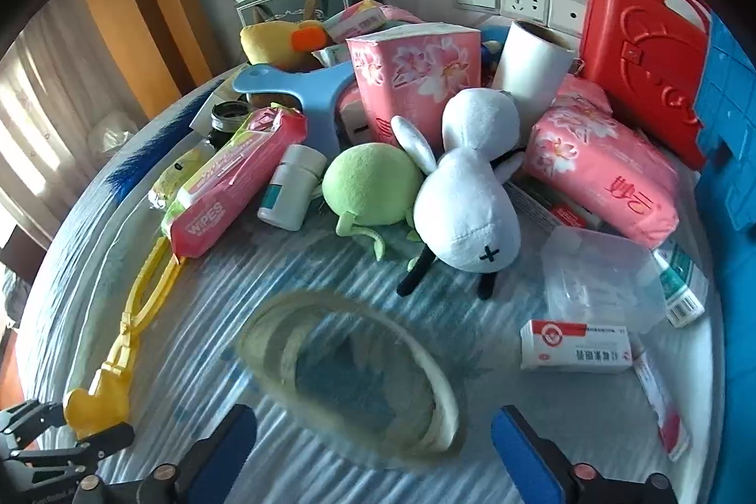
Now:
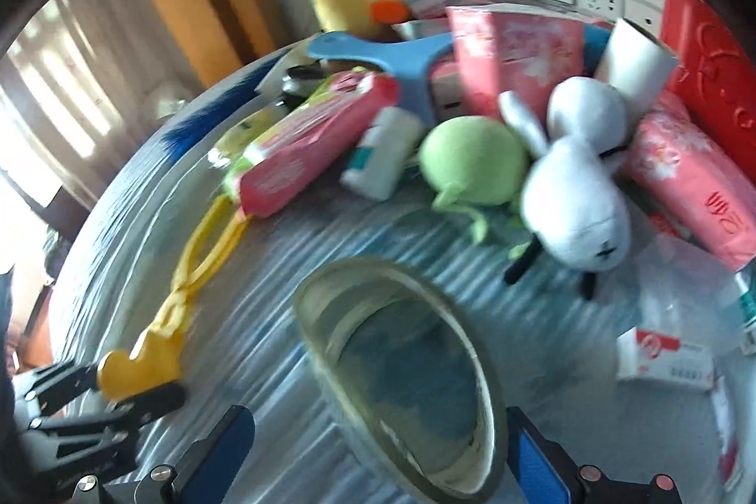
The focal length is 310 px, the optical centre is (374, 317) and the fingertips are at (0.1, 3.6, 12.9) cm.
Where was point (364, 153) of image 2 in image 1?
[275, 190]
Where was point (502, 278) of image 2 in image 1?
[396, 290]
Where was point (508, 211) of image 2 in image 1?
[407, 226]
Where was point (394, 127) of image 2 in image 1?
[299, 163]
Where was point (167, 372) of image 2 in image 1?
[118, 409]
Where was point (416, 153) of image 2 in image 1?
[320, 184]
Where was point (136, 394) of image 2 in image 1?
[91, 435]
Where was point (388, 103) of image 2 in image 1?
[295, 140]
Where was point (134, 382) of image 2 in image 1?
[91, 418]
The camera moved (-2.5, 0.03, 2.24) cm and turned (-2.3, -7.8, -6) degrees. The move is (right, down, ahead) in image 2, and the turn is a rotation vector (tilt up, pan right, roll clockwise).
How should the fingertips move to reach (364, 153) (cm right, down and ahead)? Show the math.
Same point in image 1: (275, 190)
Lens distortion: too large to triangulate
Estimated depth: about 14.9 cm
Right of the camera: about -0.5 cm
Down from the camera: about -8.8 cm
From the fingertips = (right, down, depth) - fingertips = (-0.5, -8.8, 14.9) - (0.1, 3.6, 12.9) = (-0.6, -12.4, 2.0) cm
If I closed now, would that point be between the fingertips? no
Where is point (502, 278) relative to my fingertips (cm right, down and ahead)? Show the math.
Same point in image 1: (396, 290)
Lens distortion: too large to triangulate
Estimated depth: about 14.3 cm
Right of the camera: about 6.3 cm
Down from the camera: about -1.9 cm
From the fingertips = (right, down, depth) - fingertips = (6.3, -1.9, 14.3) - (0.1, 3.6, 12.9) = (6.2, -5.5, 1.4) cm
If I closed now, would that point be between the fingertips? no
